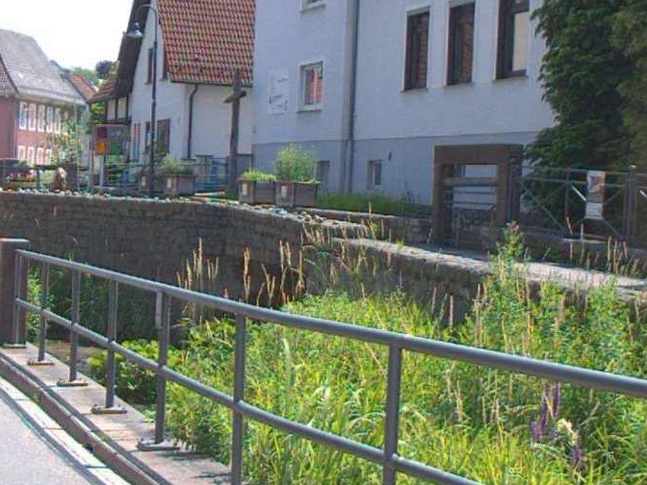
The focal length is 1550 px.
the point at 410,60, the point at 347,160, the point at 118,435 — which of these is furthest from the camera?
the point at 347,160

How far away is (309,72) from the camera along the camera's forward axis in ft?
144

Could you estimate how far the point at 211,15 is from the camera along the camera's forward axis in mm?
56146

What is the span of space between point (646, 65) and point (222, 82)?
98.9 feet

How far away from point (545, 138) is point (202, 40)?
28981 millimetres

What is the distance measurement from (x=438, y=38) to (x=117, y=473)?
88.5 ft

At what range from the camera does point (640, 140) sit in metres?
25.2

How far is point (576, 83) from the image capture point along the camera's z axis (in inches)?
1039

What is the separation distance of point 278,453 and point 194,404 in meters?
1.66

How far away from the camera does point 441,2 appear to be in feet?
116

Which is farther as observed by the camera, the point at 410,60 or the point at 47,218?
the point at 410,60

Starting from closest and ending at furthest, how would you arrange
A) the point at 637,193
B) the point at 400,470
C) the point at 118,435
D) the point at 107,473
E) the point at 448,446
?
1. the point at 400,470
2. the point at 448,446
3. the point at 107,473
4. the point at 118,435
5. the point at 637,193

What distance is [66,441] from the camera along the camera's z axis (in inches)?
419

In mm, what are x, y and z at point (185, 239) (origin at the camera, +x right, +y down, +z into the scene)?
(-2128, -43, 23915)

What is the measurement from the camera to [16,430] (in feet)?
35.7

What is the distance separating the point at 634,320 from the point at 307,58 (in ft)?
108

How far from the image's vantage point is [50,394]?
41.9 ft

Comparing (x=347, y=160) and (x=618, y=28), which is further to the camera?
(x=347, y=160)

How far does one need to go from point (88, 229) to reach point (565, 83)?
829cm

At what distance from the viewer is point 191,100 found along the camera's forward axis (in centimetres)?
5422

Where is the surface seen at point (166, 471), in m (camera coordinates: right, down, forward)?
(-0.92, 1.28, 9.08)

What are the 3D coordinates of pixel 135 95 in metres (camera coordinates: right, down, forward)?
(-7.56, -5.62, 62.11)

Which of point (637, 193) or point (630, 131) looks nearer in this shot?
point (637, 193)
